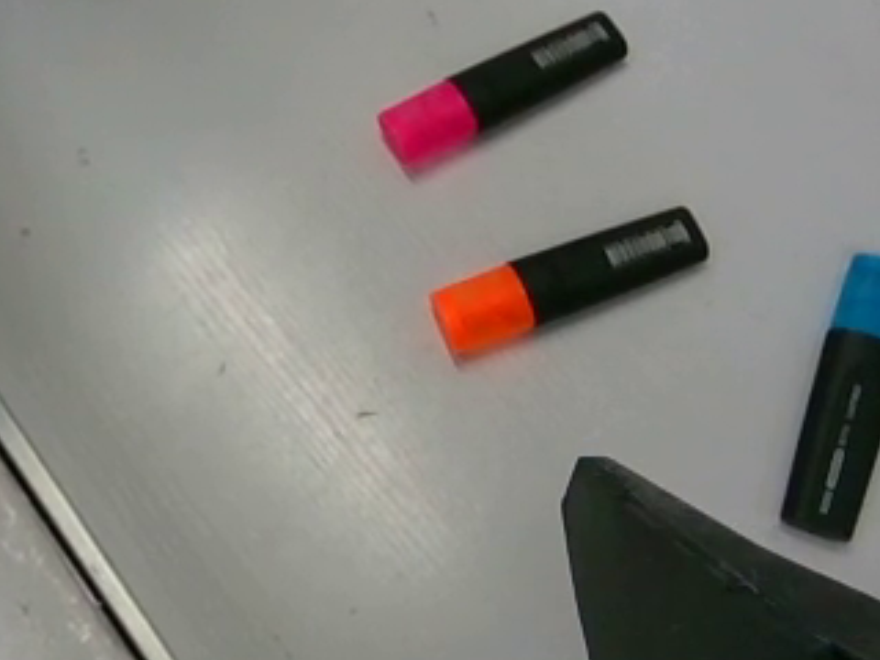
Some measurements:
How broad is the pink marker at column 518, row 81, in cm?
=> About 2.7 centimeters, judging by the image.
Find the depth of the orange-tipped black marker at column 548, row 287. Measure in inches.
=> It's roughly 15.8 inches from the lens.
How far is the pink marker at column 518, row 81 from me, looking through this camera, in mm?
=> It's 432 millimeters away.
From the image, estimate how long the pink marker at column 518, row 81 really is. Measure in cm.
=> Roughly 10.6 centimeters at its longest.
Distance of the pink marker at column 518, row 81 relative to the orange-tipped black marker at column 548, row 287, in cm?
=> 9.0 centimeters
